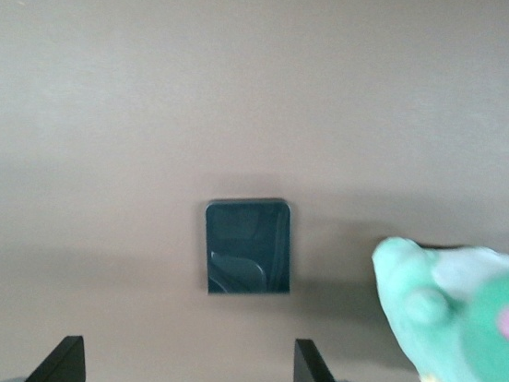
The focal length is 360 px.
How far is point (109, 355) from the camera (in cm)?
34.9
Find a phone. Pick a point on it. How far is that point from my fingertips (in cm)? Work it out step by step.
Where the fingertips would meet: pixel (192, 347), depth: about 16.4 cm
Phone: pixel (247, 245), depth: about 31.7 cm
Ahead = object depth - fingertip depth = 31.7 - 16.4 = 15.3 cm
Right of the fingertips: about 3.9 cm
Down from the fingertips: about -3.4 cm
Distance = sqrt(ahead^2 + right^2 + down^2) = sqrt(15.3^2 + 3.9^2 + (-3.4)^2) = 16.2 cm
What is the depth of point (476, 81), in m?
0.282
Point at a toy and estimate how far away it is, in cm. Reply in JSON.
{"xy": [454, 327], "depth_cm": 21.1}
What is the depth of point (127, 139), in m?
0.308
